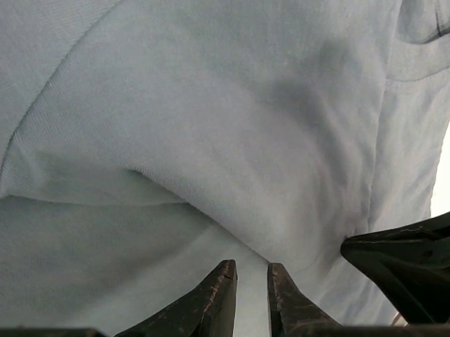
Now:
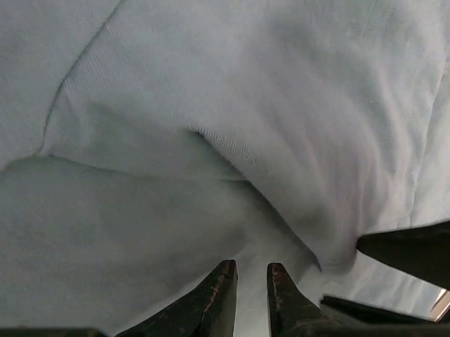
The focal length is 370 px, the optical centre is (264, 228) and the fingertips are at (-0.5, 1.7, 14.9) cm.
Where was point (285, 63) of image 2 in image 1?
[224, 97]
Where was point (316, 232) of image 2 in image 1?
[269, 245]
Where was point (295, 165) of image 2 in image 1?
[236, 188]
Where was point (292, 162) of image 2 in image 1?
[232, 186]
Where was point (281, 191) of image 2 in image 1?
[223, 212]
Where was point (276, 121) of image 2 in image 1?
[214, 151]
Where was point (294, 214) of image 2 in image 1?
[241, 231]
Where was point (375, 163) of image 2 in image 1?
[325, 177]
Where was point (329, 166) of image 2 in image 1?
[274, 185]
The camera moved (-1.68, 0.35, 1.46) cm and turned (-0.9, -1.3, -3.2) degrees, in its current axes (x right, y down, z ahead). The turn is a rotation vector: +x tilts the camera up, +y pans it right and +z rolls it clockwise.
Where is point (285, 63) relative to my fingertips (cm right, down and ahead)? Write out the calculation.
Match in image 1: (224, 97)
Lens distortion: small
Corrected for the turn = (224, 97) rotated by (0.9, 1.3, 3.2) degrees = (240, 89)
Shift in x = 240 − 285 = -45 px
Pixels from centre = 240 − 264 = -24 px
Depth = (focal length × move right − pixels from centre × move ahead) ÷ shift = (370 × (-1.68) − (-24) × 1.46) ÷ (-45) = (-621.6 − (-35.04)) ÷ (-45) = -586.56 ÷ (-45) = 13.0 cm
Right of the camera = (x − centre x) × depth ÷ focal length = (285 − 264) × 13.0 ÷ 370 = 0.7 cm
Down from the camera = (y − centre y) × depth ÷ focal length = (63 − 228) × 13.0 ÷ 370 = -5.8 cm
From the fingertips = (right, down, depth) − fingertips = (0.7, -5.8, 13.0) − (-0.5, 1.7, 14.9) = (1.2, -7.5, -1.9) cm
Between the fingers? no
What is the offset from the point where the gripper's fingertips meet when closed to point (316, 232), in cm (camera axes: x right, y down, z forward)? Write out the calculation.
Match in image 1: (269, 245)
Lens distortion: small
Corrected for the turn = (269, 245) rotated by (0.9, 1.3, 3.2) degrees = (277, 240)
Shift in x = 277 − 316 = -39 px
Pixels from centre = 277 − 264 = 13 px
Depth = (focal length × move right − pixels from centre × move ahead) ÷ shift = (370 × (-1.68) − 13 × 1.46) ÷ (-39) = (-621.6 − 18.98) ÷ (-39) = -640.58 ÷ (-39) = 16.4 cm
Right of the camera = (x − centre x) × depth ÷ focal length = (316 − 264) × 16.4 ÷ 370 = 2.3 cm
Down from the camera = (y − centre y) × depth ÷ focal length = (232 − 228) × 16.4 ÷ 370 = 0.2 cm
From the fingertips = (right, down, depth) − fingertips = (2.3, 0.2, 16.4) − (-0.5, 1.7, 14.9) = (2.8, -1.5, 1.5) cm
Between the fingers? no
